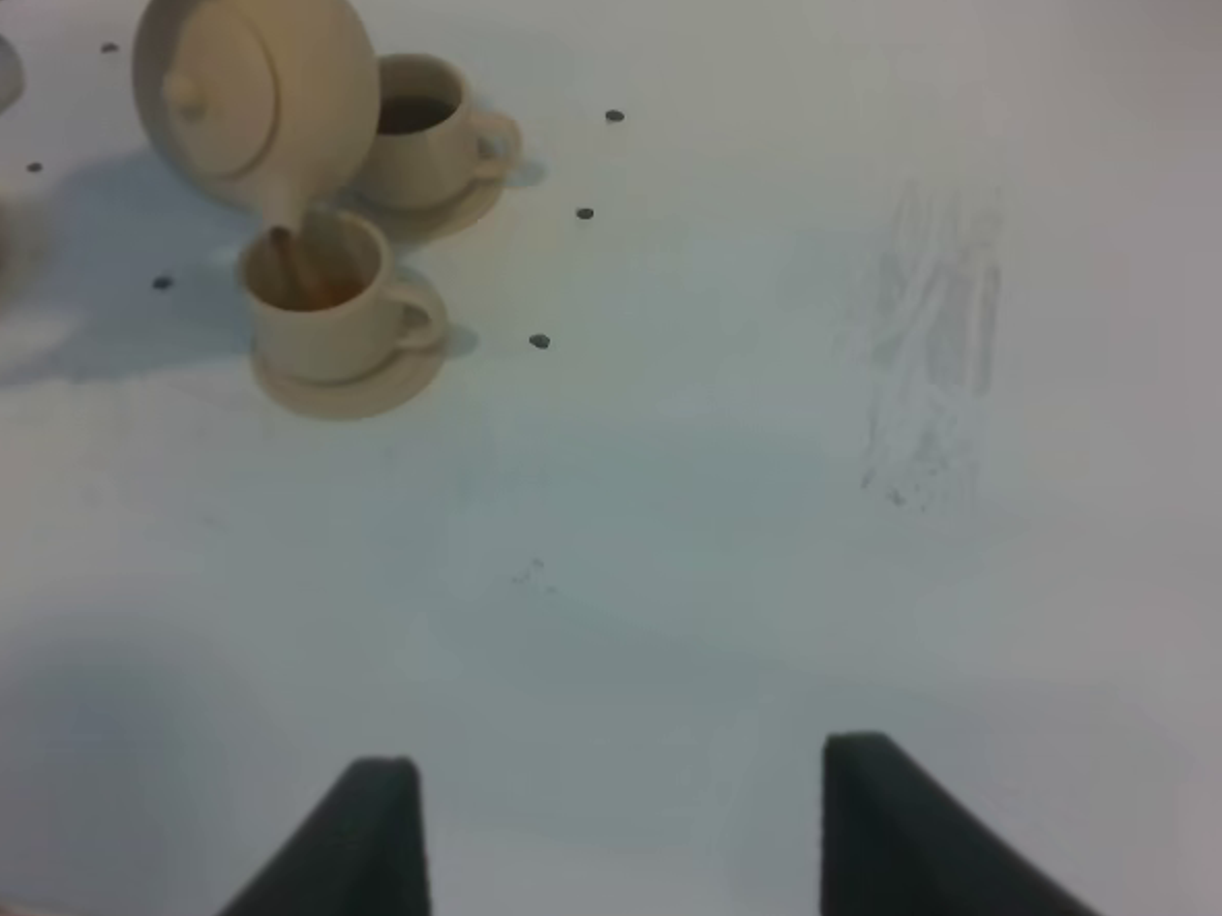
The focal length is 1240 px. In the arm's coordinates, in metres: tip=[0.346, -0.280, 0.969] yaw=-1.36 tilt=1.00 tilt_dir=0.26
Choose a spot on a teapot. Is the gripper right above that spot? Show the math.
Teapot: at (247, 81)
Spot straight below the gripper: below the image
Gap right in the image ≈ -0.111 m
Gap up in the image ≈ 0.288 m
Image right, in the arm's axes = (cos(yaw), sin(yaw)) = (cos(-1.36), sin(-1.36)) = (0.209, -0.978)
Image up, in the arm's axes = (-sin(yaw), cos(yaw)) = (0.978, 0.209)
Move = gap right × image right + gap up × image up = -0.111 × (0.209, -0.978) + 0.288 × (0.978, 0.209) = (0.258, 0.169) m
Goal = tip + move = (0.346, -0.280) + (0.258, 0.169) = (0.604, -0.111) m
Length of the move = √(0.258² + 0.169²) = 0.308 m
Lined up (within 0.02 m)? 0.308 ≥ 0.02, so no
